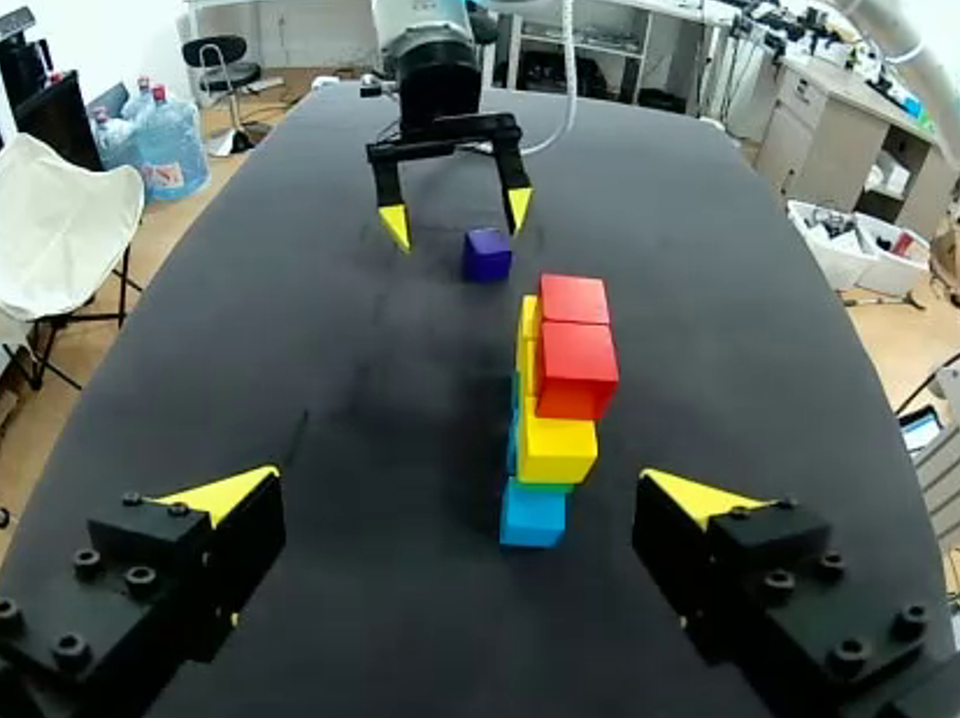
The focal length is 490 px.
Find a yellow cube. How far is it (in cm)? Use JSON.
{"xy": [556, 449], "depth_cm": 19.6}
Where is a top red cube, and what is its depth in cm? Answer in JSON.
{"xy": [566, 298], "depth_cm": 22.3}
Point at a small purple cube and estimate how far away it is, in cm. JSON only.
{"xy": [489, 247], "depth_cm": 39.0}
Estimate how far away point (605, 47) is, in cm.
240.6
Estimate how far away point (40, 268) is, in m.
0.99
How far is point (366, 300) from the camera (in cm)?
38.3
